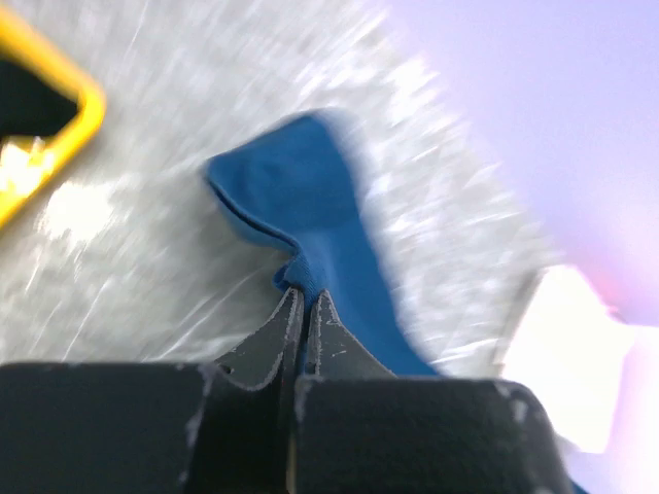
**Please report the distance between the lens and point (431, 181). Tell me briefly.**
Point (431, 181) appears at a camera distance of 0.563 meters.

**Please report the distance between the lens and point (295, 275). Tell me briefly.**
Point (295, 275) appears at a camera distance of 0.150 meters.

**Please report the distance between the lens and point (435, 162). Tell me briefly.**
Point (435, 162) appears at a camera distance of 0.567 meters.

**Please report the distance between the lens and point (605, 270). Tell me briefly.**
Point (605, 270) appears at a camera distance of 0.719 meters.

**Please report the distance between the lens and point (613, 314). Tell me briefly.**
Point (613, 314) appears at a camera distance of 0.827 meters.

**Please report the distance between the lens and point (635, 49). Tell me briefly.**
Point (635, 49) appears at a camera distance of 0.404 meters.

